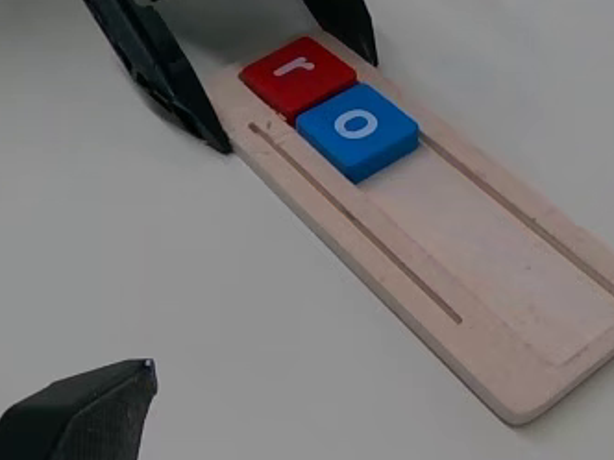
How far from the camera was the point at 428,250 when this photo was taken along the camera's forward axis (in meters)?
0.219

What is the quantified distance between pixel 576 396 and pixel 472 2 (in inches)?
7.14

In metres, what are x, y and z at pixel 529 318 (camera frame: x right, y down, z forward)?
(0.063, 0.025, 0.203)

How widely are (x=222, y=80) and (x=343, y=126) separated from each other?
0.184ft

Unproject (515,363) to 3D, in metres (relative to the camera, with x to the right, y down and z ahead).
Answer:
(0.056, 0.036, 0.192)

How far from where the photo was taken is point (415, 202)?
23.3 centimetres

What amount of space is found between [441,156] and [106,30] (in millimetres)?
122

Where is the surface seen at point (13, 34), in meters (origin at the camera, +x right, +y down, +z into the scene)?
(-0.119, -0.079, 0.311)

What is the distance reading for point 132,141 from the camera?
0.869 feet

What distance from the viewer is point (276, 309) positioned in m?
0.214

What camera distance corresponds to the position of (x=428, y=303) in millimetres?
205

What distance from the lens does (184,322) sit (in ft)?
0.699

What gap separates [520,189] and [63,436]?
0.612 ft

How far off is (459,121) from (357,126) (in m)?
0.041

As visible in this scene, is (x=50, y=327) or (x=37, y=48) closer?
(x=50, y=327)

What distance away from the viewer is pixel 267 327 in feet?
0.686

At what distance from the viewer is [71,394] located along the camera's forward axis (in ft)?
0.272

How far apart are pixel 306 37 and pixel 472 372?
0.152m

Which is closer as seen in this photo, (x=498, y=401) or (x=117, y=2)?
(x=498, y=401)

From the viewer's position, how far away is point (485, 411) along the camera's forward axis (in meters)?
0.186
